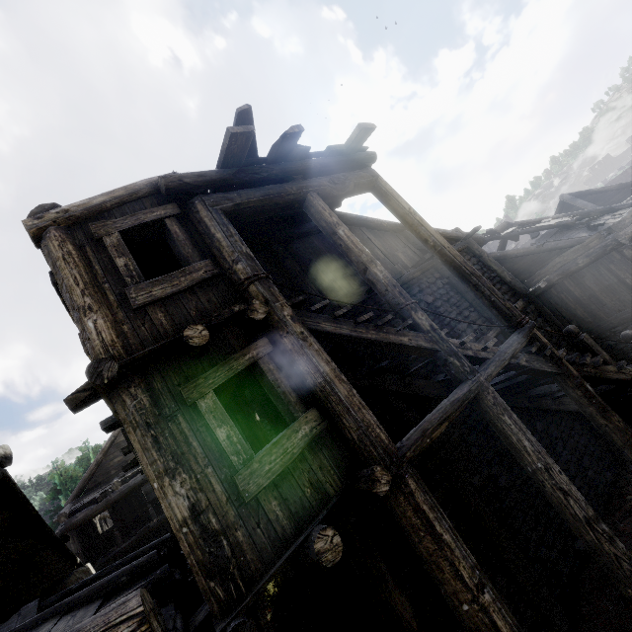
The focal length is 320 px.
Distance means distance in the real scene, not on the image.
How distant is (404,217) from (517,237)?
10.8 m

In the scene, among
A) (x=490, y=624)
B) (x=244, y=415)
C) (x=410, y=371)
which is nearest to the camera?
(x=490, y=624)

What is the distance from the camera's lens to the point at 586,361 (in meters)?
6.60

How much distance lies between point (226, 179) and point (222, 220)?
944 mm

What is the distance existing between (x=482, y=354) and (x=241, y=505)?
474 cm

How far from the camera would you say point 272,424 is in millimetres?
6184

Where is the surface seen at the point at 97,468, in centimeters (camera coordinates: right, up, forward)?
(-1221, -852, 1764)

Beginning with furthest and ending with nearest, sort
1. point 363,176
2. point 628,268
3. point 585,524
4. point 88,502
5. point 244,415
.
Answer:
point 88,502
point 628,268
point 244,415
point 363,176
point 585,524

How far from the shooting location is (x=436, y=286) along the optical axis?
9969 millimetres

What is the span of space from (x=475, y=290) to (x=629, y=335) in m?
4.72

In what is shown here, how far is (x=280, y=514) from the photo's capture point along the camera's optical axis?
3564mm

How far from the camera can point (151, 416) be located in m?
3.60

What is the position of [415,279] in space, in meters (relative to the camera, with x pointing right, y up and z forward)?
(3.07, 1.12, 9.78)

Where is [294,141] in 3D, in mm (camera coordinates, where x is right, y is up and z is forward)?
(-402, 3301, 5984)

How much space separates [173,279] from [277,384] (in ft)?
7.13

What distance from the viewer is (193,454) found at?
11.8 feet

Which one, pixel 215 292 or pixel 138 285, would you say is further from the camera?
pixel 215 292

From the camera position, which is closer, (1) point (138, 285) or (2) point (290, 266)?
(1) point (138, 285)

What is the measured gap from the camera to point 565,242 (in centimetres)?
1239

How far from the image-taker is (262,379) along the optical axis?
458 centimetres

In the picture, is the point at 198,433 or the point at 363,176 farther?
the point at 363,176

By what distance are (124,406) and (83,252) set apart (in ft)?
7.86

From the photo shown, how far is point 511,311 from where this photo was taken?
6.75m
